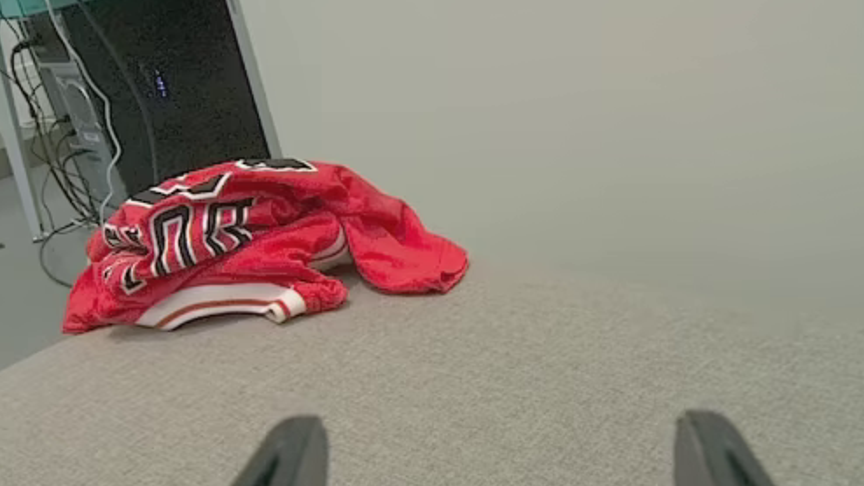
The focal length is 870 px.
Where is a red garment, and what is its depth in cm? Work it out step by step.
Position in the image: (214, 247)
Edge pixels: (257, 160), (267, 315)
Span in the image = √((267 − 257)² + (315 − 160)²) = 155 px
Real span ≈ 8.5 cm
Distance = focal length × real span / span in the image = 870 × 8.5 / 155 = 47.7 cm
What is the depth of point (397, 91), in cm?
88.5
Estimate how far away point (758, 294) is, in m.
0.718
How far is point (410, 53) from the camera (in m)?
0.853
